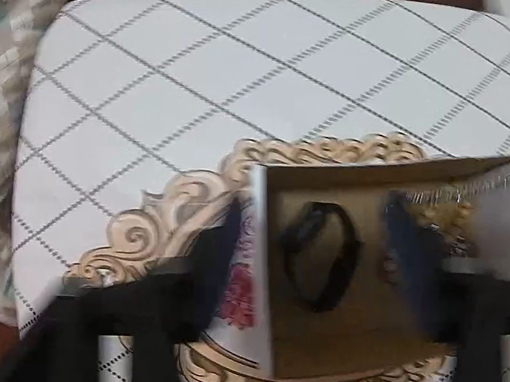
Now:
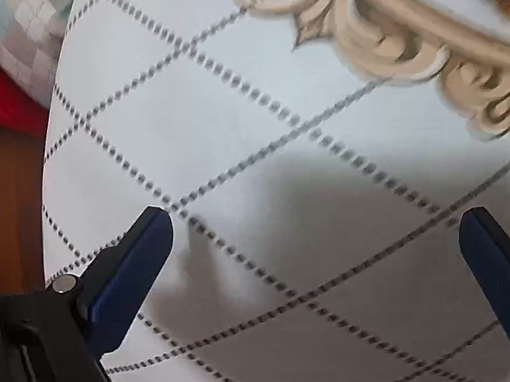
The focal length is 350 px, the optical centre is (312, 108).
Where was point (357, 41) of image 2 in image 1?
[193, 375]
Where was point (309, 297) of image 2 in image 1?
out of view
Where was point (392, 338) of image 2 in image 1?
out of view
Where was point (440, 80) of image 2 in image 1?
out of view
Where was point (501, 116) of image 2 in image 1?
out of view
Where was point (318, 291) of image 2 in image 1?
out of view
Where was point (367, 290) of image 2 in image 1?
out of view
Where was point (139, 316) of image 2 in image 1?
out of view
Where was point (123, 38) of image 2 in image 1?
hidden
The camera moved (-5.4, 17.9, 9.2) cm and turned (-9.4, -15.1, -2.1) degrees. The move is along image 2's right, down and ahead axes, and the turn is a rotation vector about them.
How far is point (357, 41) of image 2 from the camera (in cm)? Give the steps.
Match in image 1: (193, 375)
Lens distortion: too large to triangulate
Estimated depth ≈ 13.6 cm
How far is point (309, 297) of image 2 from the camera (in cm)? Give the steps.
Match in image 1: out of view, so can't triangulate
Estimated depth ≈ 12.0 cm
